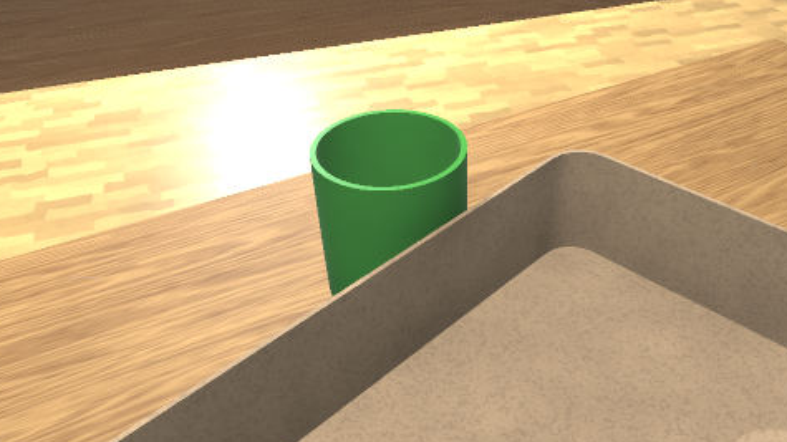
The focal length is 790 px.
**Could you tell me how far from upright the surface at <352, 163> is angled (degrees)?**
about 0°

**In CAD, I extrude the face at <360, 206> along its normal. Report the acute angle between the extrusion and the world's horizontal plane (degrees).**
about 0°

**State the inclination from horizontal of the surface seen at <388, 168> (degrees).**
about 90°

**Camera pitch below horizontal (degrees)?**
about 36°

